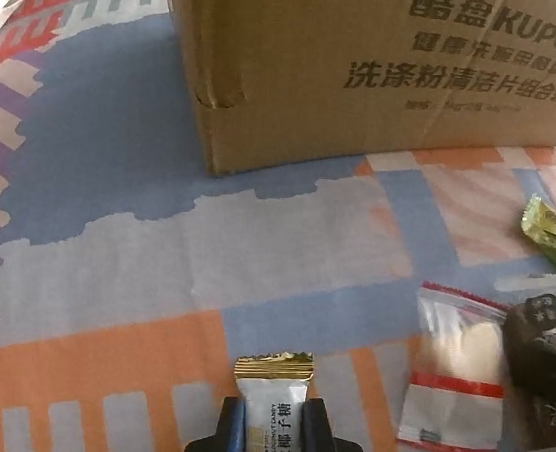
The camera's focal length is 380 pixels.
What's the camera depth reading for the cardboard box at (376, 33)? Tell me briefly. Approximately 11.3 centimeters.
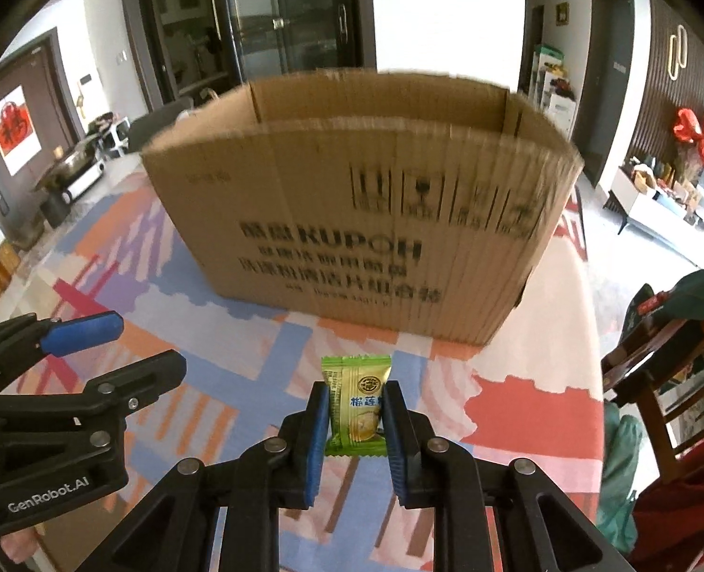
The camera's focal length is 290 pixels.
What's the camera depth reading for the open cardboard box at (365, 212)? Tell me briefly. Approximately 12.9 centimeters.
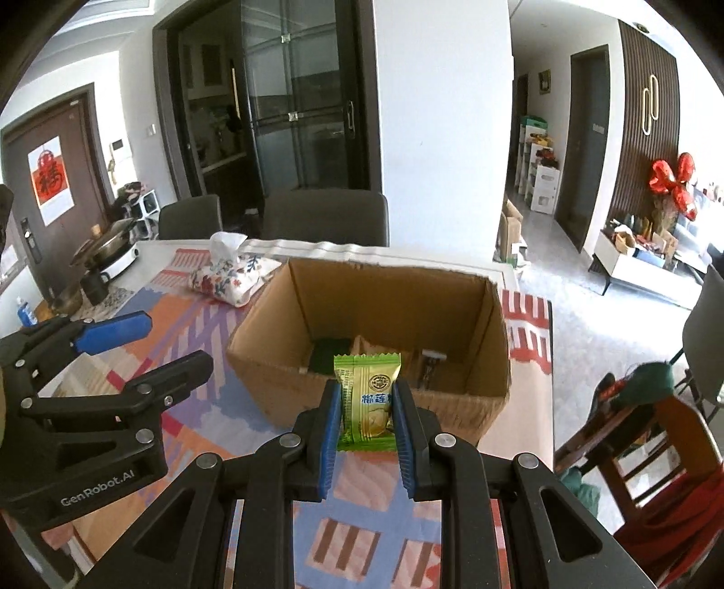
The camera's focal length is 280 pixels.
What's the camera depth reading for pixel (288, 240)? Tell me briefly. Approximately 72.9 centimeters.
